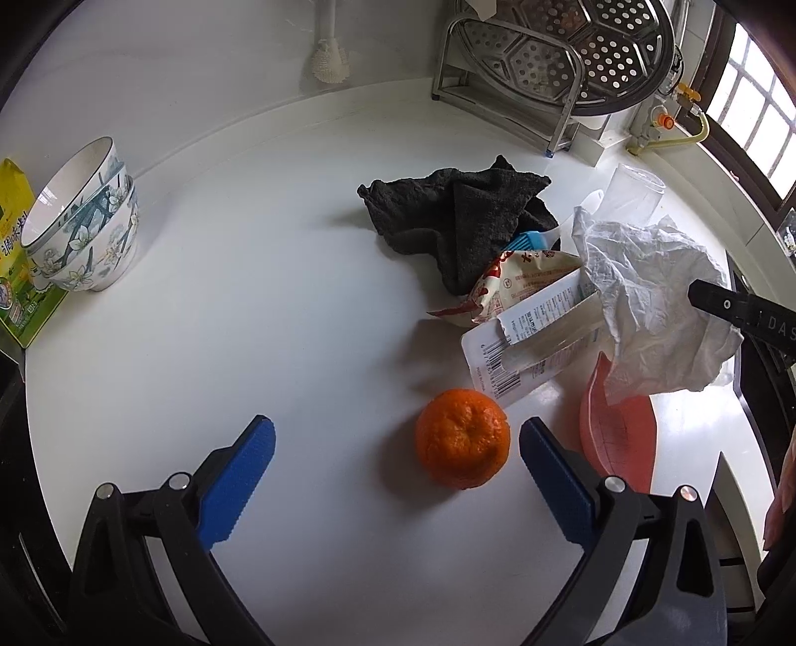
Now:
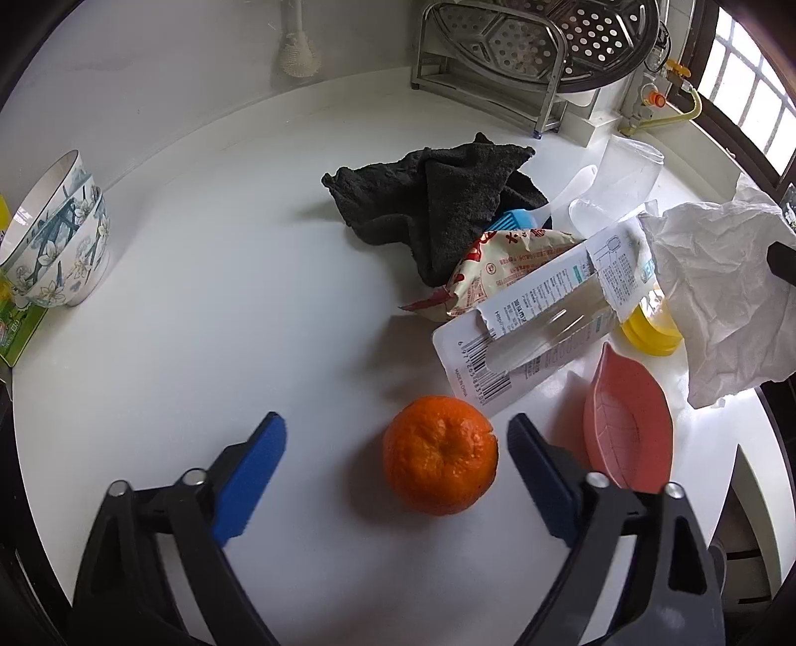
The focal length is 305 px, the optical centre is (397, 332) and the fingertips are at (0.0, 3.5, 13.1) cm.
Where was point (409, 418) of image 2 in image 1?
[442, 405]
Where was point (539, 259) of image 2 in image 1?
[548, 276]
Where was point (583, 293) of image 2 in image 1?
[584, 309]
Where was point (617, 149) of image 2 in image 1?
[623, 177]
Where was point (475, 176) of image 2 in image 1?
[498, 200]
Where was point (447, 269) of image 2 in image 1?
[470, 281]
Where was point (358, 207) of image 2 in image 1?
[389, 218]
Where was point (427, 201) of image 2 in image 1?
[454, 219]
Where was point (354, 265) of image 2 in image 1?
[384, 272]
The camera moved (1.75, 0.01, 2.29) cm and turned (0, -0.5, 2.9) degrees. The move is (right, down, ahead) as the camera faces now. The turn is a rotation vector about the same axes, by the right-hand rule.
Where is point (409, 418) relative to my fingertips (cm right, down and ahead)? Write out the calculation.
Same point in image 1: (442, 405)
Lens distortion: small
With the camera's turn undone = (442, 405) rotated by (0, 0.5, -2.9) degrees = (448, 403)
Disparity in x = 448 - 409 = 39 px
Pixels from centre = 448 - 397 = 51 px
Depth = (focal length * move right - pixels from centre * move ahead) / disparity = (305 * 1.75 - 51 * 2.29) / 39 = (533.75 - 116.79) / 39 = 416.96 / 39 = 10.7 cm
Right of the camera = (x - centre x) * depth / focal length = (409 - 397) * 10.7 / 305 = 0.4 cm
Down from the camera = (y - centre y) * depth / focal length = (418 - 332) * 10.7 / 305 = 3.0 cm
From the fingertips = (right, down, depth) - fingertips = (0.4, 3.0, 10.7) - (0.0, 3.5, 13.1) = (0.4, -0.5, -2.4) cm
Between the fingers? maybe
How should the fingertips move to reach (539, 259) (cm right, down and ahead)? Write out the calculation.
Same point in image 1: (548, 276)
Lens distortion: too large to triangulate
Depth ~ 14.9 cm
Right of the camera ~ 7.7 cm
Down from the camera ~ -4.0 cm
From the fingertips = (right, down, depth) - fingertips = (7.7, -4.0, 14.9) - (0.0, 3.5, 13.1) = (7.7, -7.5, 1.8) cm
Between the fingers? no
